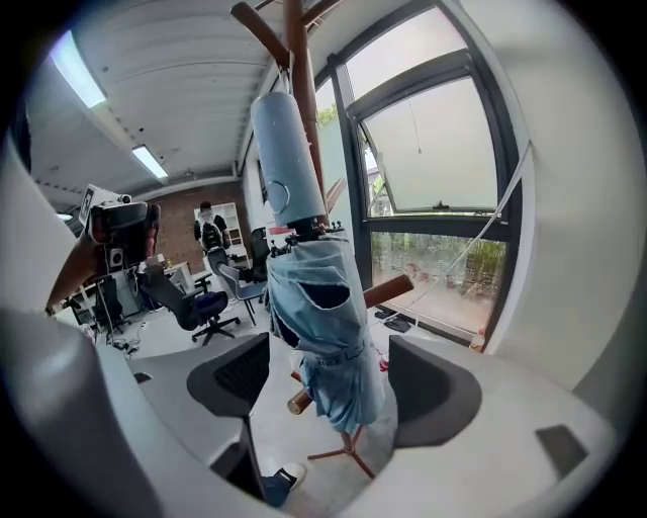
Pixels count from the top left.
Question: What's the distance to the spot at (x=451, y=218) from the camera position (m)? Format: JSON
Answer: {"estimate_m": 0.620}

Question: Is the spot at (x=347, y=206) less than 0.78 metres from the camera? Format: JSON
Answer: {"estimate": false}

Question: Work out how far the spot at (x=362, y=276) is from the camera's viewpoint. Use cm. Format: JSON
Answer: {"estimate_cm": 134.4}

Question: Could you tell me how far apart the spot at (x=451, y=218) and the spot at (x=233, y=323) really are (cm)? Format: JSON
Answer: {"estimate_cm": 255.1}

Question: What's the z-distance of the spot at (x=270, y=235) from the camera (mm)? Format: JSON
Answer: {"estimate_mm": 1201}

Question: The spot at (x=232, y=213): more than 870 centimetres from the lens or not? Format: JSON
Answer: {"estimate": false}

